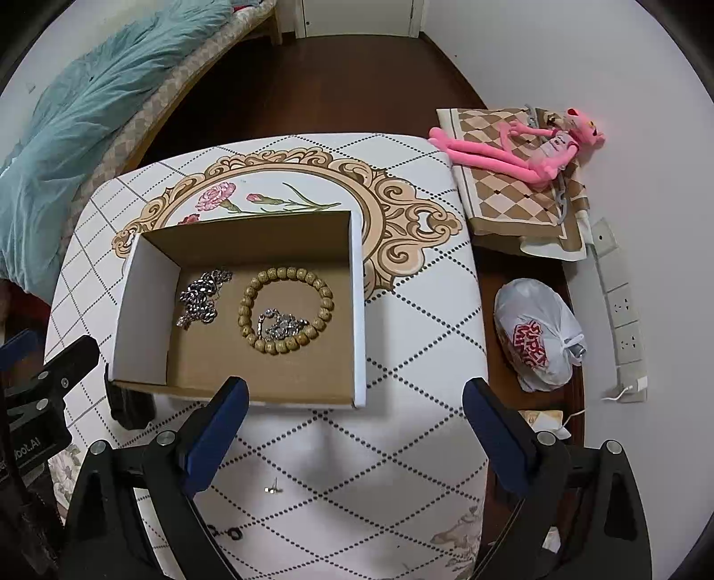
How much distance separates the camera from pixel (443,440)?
Looks like 19.1 centimetres.
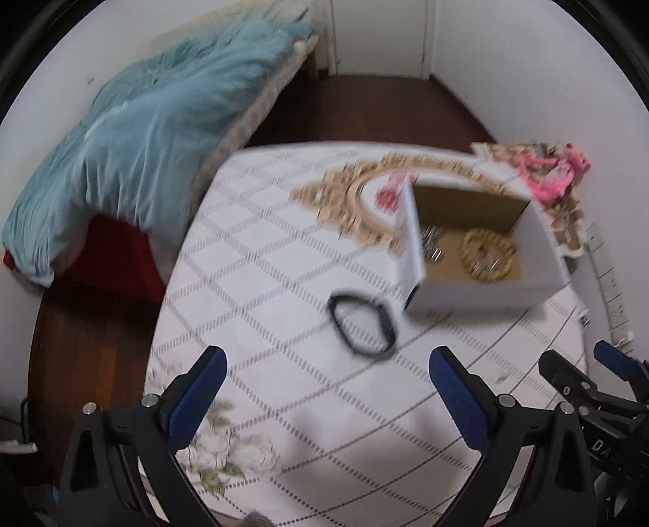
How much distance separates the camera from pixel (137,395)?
Looks like 62.1 centimetres.
